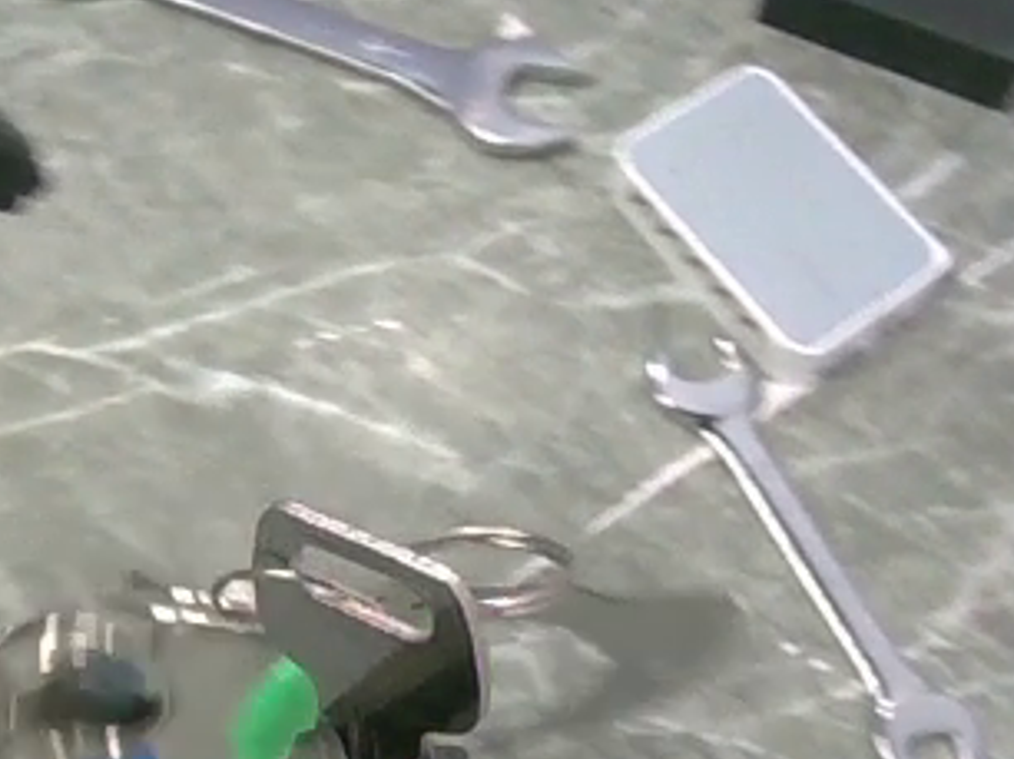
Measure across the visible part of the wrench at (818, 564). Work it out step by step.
True size ≈ 14.0 cm
Endpoints: (701, 378), (929, 740)
Size in the image = sqrt((929 - 701)^2 + (740 - 378)^2) = 428 px
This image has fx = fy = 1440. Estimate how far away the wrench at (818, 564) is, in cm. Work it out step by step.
Distance = focal length * true size / size in the image = 1440 * 14.0 / 428 = 47.1 cm
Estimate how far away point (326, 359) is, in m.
0.492
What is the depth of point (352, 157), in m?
0.520
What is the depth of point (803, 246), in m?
0.487
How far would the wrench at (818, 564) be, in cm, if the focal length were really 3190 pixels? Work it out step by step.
Distance = focal length * true size / size in the image = 3190 * 14.0 / 428 = 104.3 cm
